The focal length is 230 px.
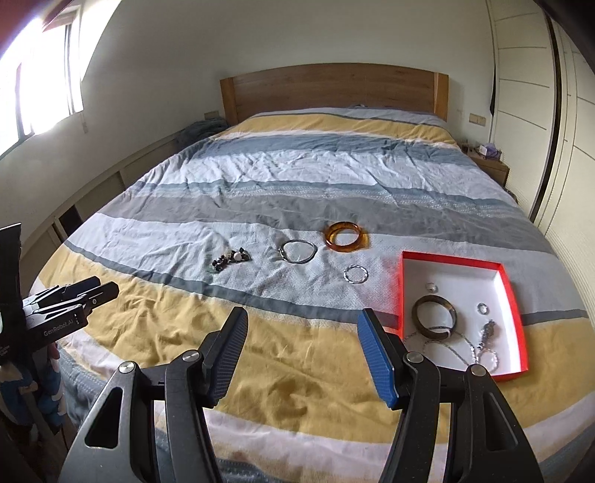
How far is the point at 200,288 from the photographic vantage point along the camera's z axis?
0.37m

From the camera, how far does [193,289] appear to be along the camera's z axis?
366 millimetres

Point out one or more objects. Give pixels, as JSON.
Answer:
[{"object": "red box", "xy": [517, 324]}]

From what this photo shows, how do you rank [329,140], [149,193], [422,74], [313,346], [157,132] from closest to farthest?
[313,346] < [149,193] < [329,140] < [422,74] < [157,132]

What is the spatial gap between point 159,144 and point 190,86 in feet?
2.22

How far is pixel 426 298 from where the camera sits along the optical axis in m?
0.31

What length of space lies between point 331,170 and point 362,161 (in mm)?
160

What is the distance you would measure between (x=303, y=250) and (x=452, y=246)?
29.8 centimetres

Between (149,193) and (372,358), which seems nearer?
(372,358)

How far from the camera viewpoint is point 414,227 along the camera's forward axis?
0.45 m

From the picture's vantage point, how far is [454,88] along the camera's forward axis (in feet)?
3.80

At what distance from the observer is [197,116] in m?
1.77

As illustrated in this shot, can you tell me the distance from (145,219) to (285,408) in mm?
661

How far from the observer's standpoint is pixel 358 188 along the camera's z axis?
610 millimetres

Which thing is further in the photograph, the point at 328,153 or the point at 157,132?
the point at 157,132

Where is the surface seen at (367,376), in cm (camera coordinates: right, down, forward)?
(7.8, 14.9, 24.0)

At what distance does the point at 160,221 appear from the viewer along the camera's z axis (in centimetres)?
56.8

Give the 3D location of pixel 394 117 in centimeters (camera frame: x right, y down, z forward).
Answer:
(59.2, -87.7, 120.9)
